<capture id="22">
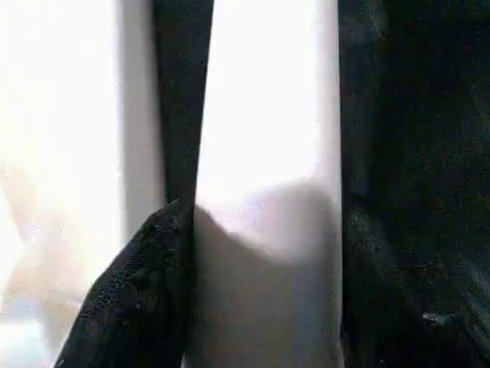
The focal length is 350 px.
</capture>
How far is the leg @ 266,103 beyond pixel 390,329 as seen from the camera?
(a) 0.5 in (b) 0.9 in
b
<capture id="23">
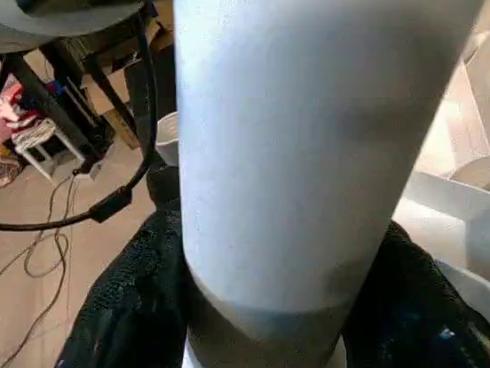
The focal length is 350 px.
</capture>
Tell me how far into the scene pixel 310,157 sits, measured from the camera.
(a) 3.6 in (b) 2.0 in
b
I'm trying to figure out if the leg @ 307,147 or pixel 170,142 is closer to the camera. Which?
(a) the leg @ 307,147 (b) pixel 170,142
a
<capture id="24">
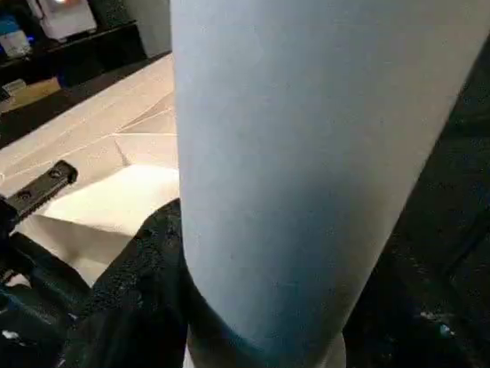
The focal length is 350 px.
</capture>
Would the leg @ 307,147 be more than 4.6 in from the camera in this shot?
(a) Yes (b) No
b
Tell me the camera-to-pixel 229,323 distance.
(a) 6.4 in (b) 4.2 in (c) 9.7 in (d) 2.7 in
d
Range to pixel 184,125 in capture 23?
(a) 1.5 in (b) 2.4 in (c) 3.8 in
b
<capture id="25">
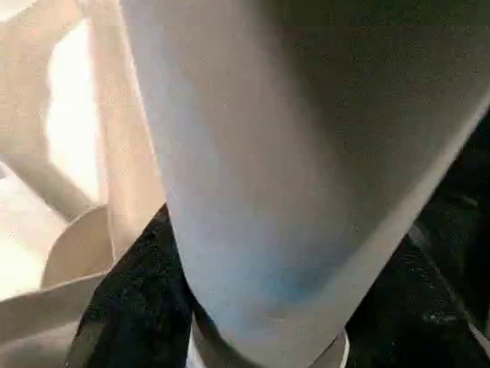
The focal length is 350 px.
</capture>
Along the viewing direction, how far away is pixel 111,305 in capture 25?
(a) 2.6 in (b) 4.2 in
a
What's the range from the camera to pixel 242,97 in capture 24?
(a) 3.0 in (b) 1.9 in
b
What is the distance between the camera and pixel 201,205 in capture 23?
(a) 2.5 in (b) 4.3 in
a
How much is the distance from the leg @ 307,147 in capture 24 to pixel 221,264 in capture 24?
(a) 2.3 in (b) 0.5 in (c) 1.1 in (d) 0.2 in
c
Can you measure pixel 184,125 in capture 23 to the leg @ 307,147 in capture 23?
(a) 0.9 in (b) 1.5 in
a
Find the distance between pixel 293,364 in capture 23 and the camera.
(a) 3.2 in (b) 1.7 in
a
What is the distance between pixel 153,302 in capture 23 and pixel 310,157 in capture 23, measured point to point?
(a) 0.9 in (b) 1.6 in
b
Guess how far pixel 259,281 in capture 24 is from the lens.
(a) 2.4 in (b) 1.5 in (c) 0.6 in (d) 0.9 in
a
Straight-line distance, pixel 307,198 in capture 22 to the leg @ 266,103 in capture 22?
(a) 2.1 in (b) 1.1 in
b
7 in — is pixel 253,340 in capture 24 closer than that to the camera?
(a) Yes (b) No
a
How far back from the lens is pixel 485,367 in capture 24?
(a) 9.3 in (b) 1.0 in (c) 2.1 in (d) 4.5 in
c
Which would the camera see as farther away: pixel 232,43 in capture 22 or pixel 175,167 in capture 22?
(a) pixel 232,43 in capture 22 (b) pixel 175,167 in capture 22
b
